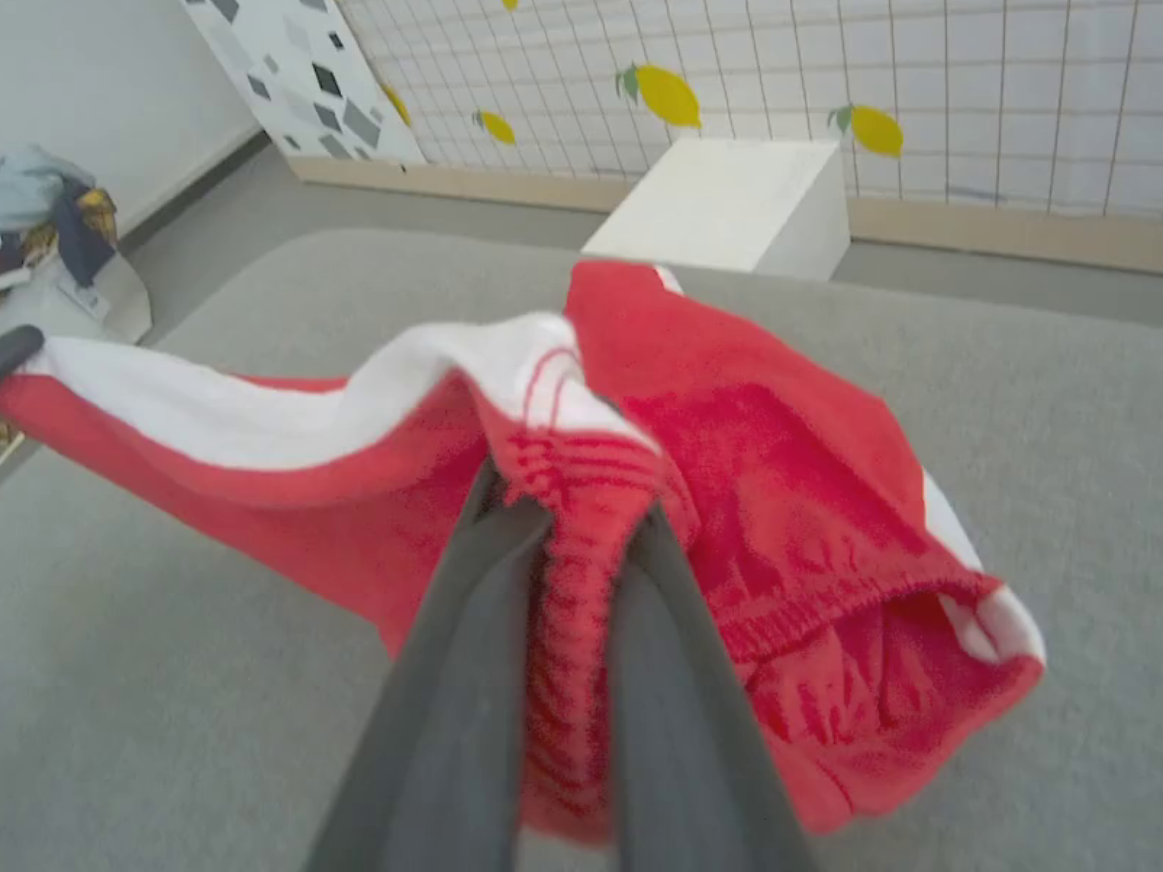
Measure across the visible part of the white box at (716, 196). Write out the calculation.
Real size: about 25.1 cm
Edge pixels: (632, 190), (847, 207)
Size in the image = sqrt((847 - 632)^2 + (207 - 190)^2) = 216 px
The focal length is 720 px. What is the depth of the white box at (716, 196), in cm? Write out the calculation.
Depth = focal length * real size / size in the image = 720 * 25.1 / 216 = 83.7 cm
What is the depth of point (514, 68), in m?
1.026
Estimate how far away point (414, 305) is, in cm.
47.8
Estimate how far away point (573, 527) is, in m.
0.082
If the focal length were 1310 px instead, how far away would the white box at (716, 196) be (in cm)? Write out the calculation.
Depth = focal length * real size / size in the image = 1310 * 25.1 / 216 = 152.2 cm
